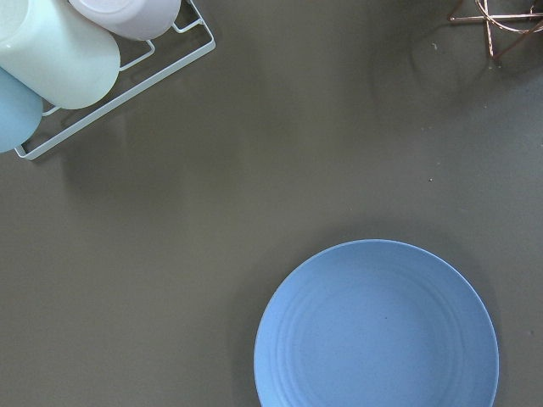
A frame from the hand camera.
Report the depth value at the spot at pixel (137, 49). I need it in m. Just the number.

0.408

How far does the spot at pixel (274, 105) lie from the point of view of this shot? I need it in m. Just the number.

0.405

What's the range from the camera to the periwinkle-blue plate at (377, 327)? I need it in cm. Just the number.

39.1

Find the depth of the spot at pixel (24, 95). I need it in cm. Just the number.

30.4

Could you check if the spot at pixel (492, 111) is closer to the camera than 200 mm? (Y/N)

N

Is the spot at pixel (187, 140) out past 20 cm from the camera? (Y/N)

Y

